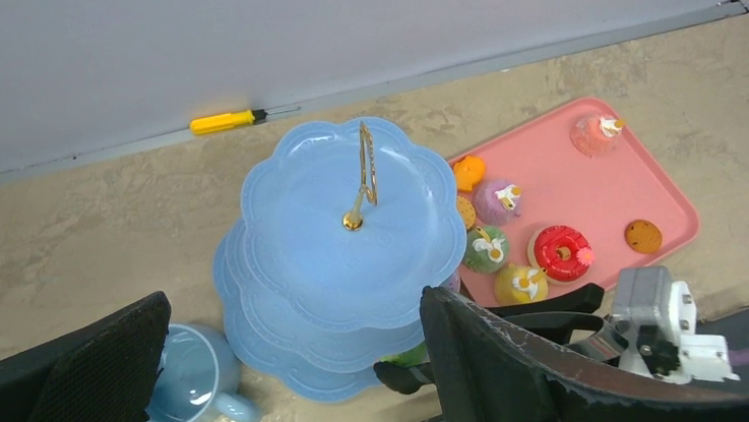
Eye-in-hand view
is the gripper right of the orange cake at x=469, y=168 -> no
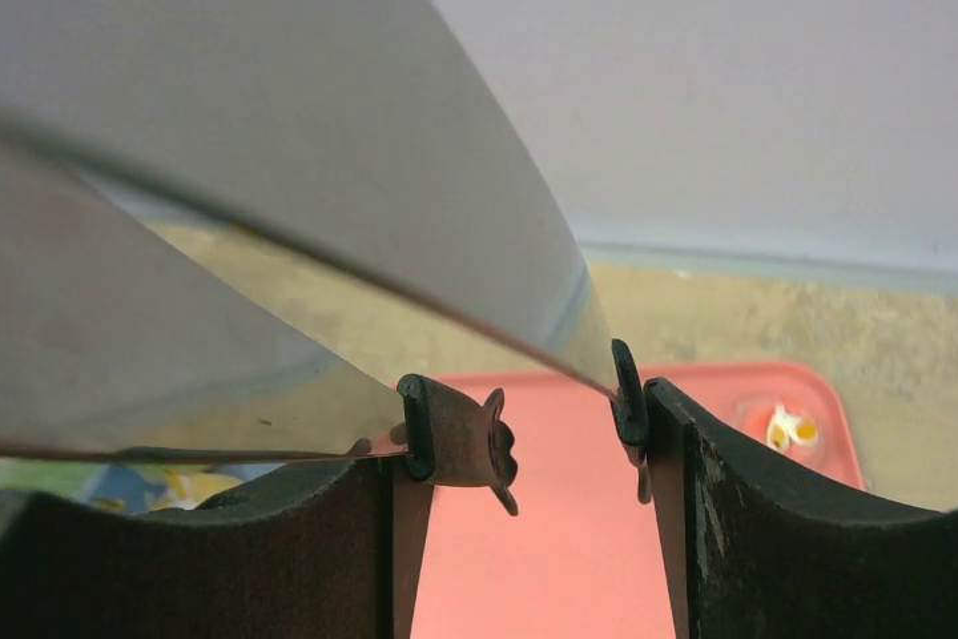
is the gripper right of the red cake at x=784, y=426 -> no
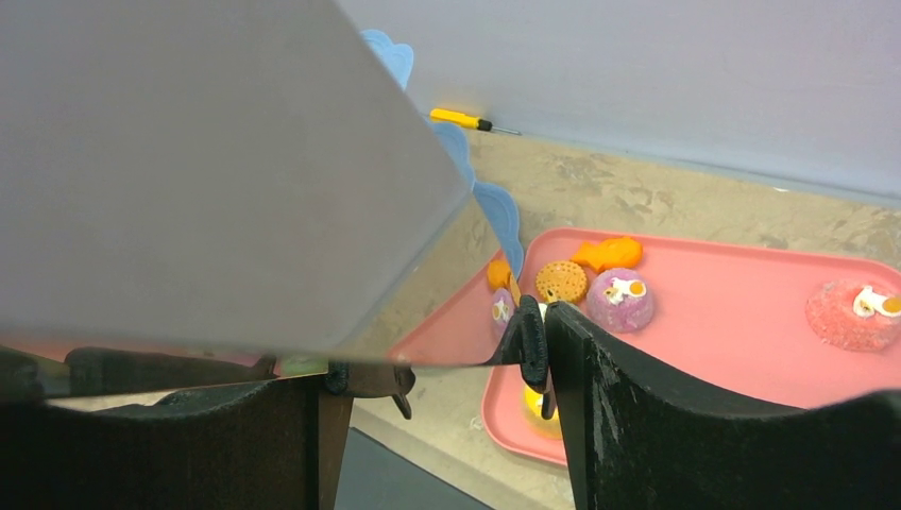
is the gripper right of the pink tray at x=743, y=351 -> no
